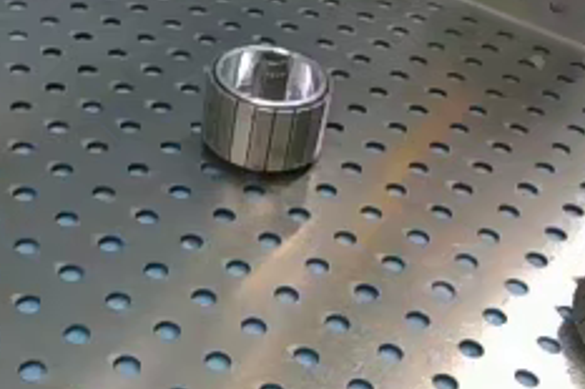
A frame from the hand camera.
Relative to the camera, the metal rollers sits at a depth of 26.3 cm.
To grasp the metal rollers, the gripper must open about 3.4 cm.
